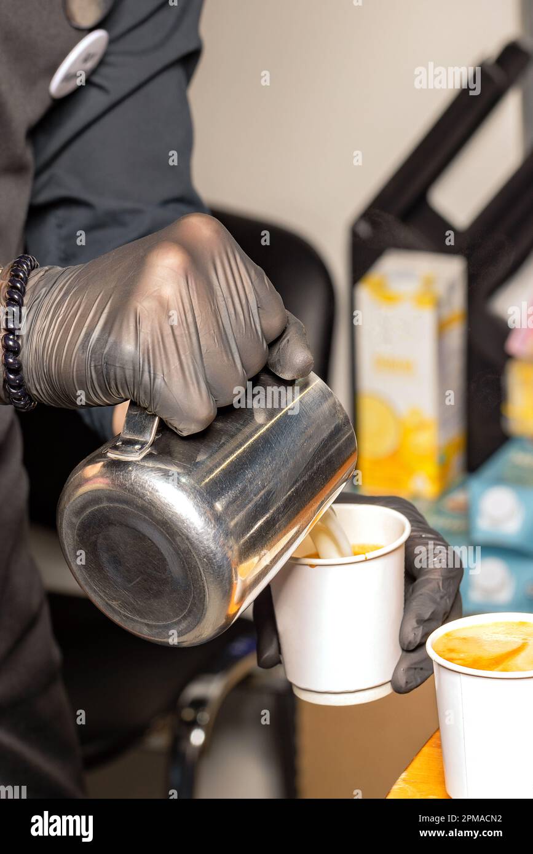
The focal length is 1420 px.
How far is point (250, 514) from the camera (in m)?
0.53
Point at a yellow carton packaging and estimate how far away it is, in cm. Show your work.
Pixel: (410, 372)
Edge pixels: (408, 495), (412, 251)
Size in pixels = sqrt((412 - 408)**2 + (495 - 251)**2) = 244 px
Physical size ~ 19.1 cm
Depth = focal length * physical size / size in pixels = 1420 * 19.1 / 244 = 111.2 cm
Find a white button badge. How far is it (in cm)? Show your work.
Pixel: (78, 63)
Edge pixels: (52, 96), (106, 31)
Size in pixels = sqrt((106 - 52)**2 + (96 - 31)**2) = 85 px
Physical size ~ 4.3 cm
Depth = focal length * physical size / size in pixels = 1420 * 4.3 / 85 = 71.8 cm
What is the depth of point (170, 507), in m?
0.52
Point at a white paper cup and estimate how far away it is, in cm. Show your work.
Pixel: (344, 611)
Edge pixels: (320, 704), (373, 505)
Size in pixels = sqrt((373 - 320)**2 + (704 - 505)**2) = 206 px
Physical size ~ 8.7 cm
Depth = focal length * physical size / size in pixels = 1420 * 8.7 / 206 = 60.0 cm
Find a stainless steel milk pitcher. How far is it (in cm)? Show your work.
Pixel: (203, 506)
Edge pixels: (85, 591), (344, 411)
Size in pixels = sqrt((344 - 85)**2 + (591 - 411)**2) = 315 px
Physical size ~ 11.8 cm
Depth = focal length * physical size / size in pixels = 1420 * 11.8 / 315 = 53.2 cm
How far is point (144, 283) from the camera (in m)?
0.53
